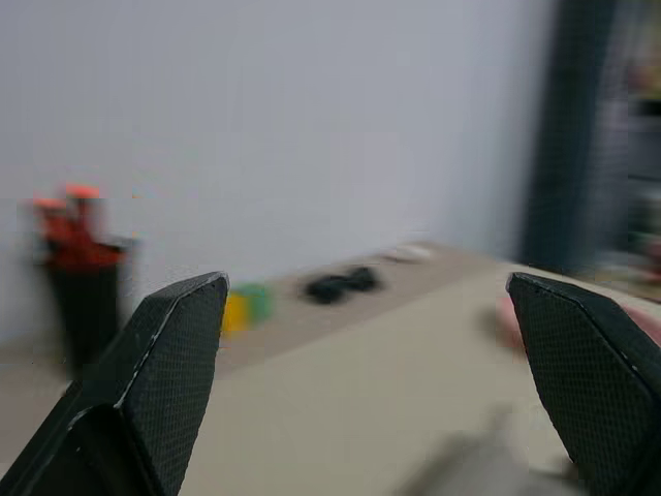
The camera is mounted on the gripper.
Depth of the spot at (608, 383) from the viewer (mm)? Somewhere near 66 mm.
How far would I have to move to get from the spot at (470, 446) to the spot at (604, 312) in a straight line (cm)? My estimate is 28.7 cm.
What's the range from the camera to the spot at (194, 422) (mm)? 79 mm from the camera.
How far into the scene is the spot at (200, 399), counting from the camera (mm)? 83 mm from the camera.
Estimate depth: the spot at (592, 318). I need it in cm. About 7.1 cm from the camera.
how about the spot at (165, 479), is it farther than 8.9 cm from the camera No.
